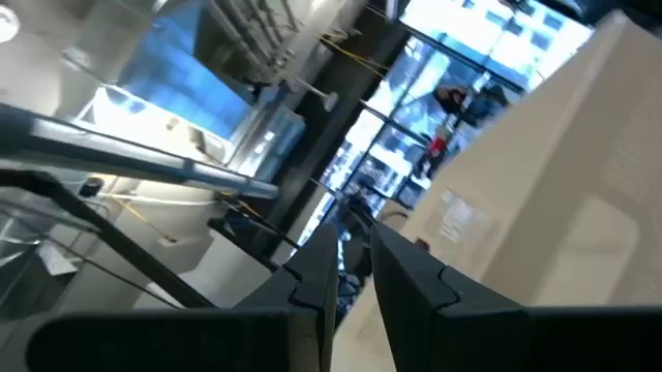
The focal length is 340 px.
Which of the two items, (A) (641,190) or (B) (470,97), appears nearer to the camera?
(A) (641,190)

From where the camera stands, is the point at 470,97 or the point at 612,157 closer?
the point at 612,157

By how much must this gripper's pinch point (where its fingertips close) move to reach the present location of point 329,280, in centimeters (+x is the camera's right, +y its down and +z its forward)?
(-1.1, 0.1, -3.9)

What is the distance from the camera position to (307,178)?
172.21 inches

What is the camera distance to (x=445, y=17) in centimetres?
436.3

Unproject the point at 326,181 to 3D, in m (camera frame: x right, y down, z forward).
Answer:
(-0.038, -0.058, 4.381)

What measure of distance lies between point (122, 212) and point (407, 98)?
3432 mm

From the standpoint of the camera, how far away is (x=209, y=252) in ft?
13.271

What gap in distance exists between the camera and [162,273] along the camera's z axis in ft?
2.554

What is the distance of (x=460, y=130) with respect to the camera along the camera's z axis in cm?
425.8

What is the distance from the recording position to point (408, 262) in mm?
76

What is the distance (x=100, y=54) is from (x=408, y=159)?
341.7cm

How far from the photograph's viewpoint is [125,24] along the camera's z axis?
168.8 centimetres

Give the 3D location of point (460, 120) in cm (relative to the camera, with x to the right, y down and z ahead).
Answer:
(166.8, -83.0, 426.3)

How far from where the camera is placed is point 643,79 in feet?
0.531

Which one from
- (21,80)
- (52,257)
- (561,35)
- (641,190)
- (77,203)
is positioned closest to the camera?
(641,190)

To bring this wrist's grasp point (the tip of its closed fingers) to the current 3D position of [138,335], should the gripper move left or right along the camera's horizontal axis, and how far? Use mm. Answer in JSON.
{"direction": "left", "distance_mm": 31}

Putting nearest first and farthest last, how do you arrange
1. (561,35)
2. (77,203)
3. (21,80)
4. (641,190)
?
(641,190) → (77,203) → (21,80) → (561,35)

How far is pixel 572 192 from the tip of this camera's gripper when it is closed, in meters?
0.113

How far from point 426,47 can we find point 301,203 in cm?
260.8

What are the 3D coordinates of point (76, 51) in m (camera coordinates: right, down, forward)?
(-1.294, -0.689, 1.704)

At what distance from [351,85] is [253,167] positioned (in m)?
1.667

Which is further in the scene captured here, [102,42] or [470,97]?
[470,97]

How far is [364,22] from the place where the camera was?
4.453 m

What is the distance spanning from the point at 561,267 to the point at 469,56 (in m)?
4.757

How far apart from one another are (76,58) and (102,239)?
4.693 ft

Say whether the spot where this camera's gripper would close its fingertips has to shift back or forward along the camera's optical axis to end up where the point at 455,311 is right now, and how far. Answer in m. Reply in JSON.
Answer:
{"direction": "back", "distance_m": 0.054}
